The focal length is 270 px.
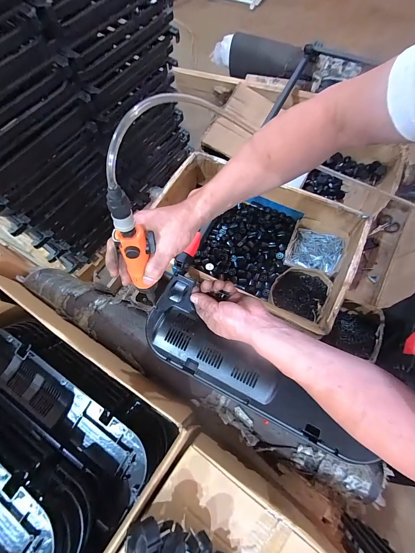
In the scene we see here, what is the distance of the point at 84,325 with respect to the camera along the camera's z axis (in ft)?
1.961

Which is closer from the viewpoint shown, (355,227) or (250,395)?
(250,395)

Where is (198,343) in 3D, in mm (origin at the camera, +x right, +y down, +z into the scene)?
(-18, 129, 510)

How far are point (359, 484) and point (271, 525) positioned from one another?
0.180 meters

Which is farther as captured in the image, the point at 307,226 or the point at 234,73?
the point at 234,73

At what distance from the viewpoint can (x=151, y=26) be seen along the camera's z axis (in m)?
1.079

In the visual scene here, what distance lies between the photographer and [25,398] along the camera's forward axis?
0.553 meters

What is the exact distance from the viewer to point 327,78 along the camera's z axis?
0.871 m

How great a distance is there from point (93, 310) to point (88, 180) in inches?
36.09

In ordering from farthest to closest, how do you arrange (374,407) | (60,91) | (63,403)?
(60,91)
(63,403)
(374,407)

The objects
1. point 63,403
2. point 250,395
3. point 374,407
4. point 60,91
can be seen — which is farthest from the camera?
point 60,91

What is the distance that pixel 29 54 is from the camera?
32.43 inches

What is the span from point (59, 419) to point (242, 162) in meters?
0.589

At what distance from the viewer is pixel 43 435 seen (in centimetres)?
51.2

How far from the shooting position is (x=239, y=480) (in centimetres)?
42.2

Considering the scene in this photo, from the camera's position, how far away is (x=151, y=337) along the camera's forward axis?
52.2cm

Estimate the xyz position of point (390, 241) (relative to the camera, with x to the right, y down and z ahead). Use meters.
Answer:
(0.588, -0.110, 0.874)

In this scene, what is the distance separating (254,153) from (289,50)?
774 mm

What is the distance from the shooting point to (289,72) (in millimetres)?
904

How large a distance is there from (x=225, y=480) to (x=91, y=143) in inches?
50.98

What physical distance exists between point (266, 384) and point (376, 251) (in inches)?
24.78

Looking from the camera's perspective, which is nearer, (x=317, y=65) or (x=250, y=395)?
(x=250, y=395)

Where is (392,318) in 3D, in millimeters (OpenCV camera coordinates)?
(448, 102, 655)
